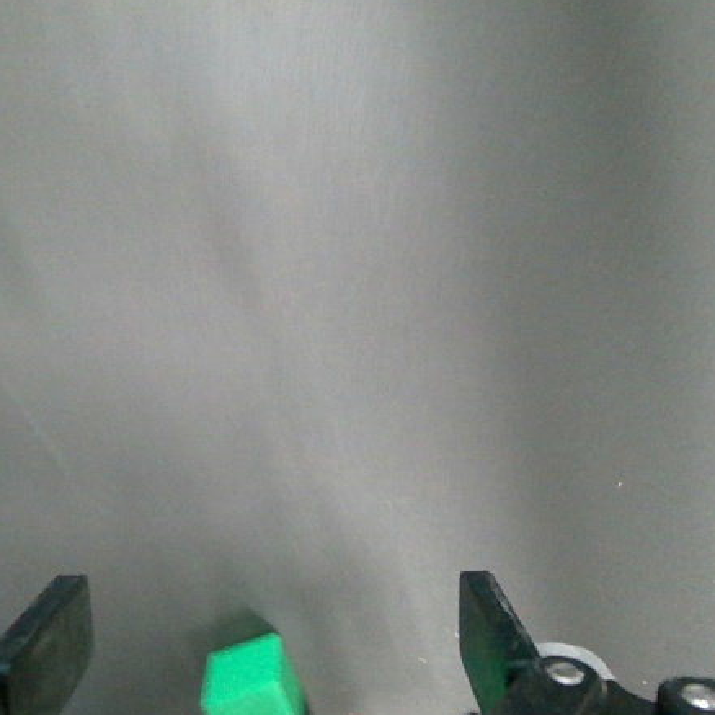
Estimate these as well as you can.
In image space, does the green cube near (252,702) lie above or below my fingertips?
Below.

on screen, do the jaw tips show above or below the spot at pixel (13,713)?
Above.

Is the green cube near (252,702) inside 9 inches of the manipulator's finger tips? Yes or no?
Yes.

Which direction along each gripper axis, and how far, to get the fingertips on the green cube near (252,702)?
0.7 inches left; 3.7 inches down; 4.2 inches forward.

